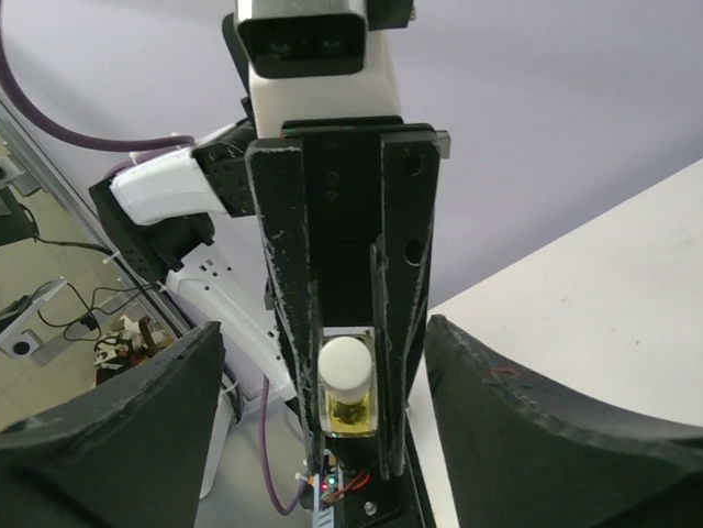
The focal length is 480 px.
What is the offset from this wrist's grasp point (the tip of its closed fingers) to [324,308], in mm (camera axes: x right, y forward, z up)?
(-5, 68, -1)

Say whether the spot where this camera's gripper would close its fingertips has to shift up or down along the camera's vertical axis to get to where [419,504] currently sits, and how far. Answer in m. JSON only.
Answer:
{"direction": "down", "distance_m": 0.229}

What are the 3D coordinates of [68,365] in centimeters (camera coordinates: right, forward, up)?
(-186.9, 303.0, -67.2)

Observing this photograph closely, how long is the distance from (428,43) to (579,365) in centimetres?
49.5

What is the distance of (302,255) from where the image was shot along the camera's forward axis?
0.183m

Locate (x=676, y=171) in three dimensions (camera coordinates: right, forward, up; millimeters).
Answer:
(536, 801, 153)

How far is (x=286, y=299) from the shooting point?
0.184m

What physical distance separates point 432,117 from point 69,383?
3.120 metres

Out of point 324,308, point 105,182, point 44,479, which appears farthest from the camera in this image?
point 105,182

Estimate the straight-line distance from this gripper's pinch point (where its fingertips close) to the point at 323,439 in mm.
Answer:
56

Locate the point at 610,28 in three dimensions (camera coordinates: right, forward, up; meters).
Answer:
(0.385, 0.720, 0.351)

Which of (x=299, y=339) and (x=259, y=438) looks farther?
(x=259, y=438)

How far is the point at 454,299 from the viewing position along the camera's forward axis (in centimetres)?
80.4

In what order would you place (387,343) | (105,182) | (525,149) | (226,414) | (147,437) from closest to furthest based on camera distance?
1. (147,437)
2. (387,343)
3. (105,182)
4. (525,149)
5. (226,414)

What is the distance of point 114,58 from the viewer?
694 mm

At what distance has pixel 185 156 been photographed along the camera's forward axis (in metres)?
0.374

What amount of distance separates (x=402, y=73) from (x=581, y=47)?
0.893 ft

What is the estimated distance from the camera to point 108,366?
10.268 feet

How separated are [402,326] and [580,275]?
0.576m

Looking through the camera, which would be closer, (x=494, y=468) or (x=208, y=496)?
(x=494, y=468)

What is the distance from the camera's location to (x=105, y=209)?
1.536ft

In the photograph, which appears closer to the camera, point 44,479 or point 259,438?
point 44,479

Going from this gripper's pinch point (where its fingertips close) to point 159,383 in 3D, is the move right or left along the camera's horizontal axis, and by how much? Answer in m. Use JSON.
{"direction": "left", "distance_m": 0.029}

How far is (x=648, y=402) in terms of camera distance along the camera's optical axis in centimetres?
45.3

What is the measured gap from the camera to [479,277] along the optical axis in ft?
2.774

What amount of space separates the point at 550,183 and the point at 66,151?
786mm

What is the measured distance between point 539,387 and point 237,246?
2.524ft
